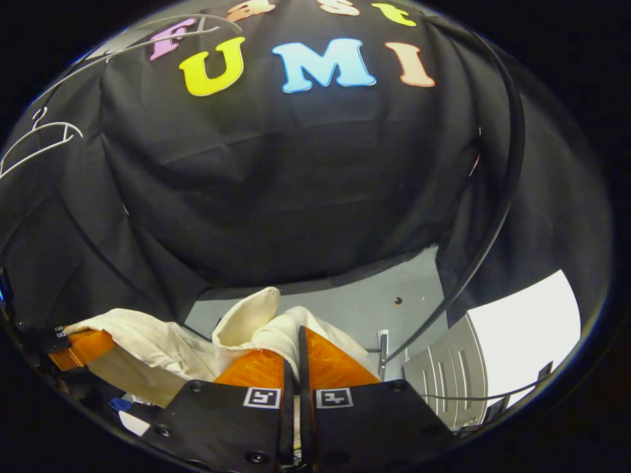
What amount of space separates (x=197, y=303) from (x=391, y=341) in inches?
43.67

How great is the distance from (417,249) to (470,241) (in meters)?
0.385

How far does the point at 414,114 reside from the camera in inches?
24.62

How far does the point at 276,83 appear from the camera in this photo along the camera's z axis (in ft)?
1.792

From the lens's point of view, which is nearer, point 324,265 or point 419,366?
point 419,366

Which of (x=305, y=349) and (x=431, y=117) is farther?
(x=431, y=117)

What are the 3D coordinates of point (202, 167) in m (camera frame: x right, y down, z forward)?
(-0.429, -0.308, 0.680)

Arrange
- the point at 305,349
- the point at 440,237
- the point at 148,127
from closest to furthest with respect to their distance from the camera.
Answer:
1. the point at 305,349
2. the point at 148,127
3. the point at 440,237

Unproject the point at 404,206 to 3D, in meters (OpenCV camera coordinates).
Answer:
(0.436, -0.165, 0.947)

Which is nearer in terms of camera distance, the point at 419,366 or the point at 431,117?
the point at 419,366

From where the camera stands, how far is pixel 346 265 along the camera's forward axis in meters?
1.157

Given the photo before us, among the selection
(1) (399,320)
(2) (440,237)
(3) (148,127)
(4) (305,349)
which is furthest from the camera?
(2) (440,237)

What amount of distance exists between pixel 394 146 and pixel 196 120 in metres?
0.773

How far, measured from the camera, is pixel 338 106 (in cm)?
61.1

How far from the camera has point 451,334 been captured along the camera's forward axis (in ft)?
1.289

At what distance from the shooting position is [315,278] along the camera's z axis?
1193 millimetres

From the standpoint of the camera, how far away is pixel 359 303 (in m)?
1.080

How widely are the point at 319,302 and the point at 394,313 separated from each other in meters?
0.425

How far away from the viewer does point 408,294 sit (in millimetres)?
1096

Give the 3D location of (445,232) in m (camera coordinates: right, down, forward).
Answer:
(0.824, -0.035, 1.136)

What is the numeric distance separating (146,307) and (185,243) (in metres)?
0.443

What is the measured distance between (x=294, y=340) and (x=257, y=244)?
0.891 m

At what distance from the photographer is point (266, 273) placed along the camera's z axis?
110.1 centimetres
